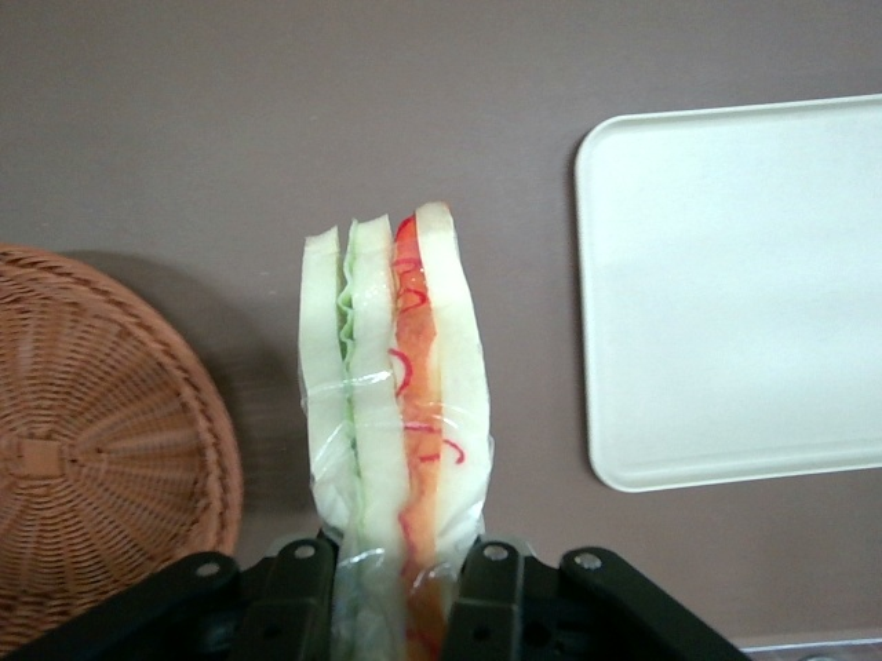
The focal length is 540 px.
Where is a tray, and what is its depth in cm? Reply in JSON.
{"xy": [731, 221], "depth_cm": 37.4}
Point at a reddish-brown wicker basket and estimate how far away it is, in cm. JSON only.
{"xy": [120, 471], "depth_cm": 36.8}
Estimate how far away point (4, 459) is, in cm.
36.5
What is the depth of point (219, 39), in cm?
34.7
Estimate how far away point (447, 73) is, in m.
0.35
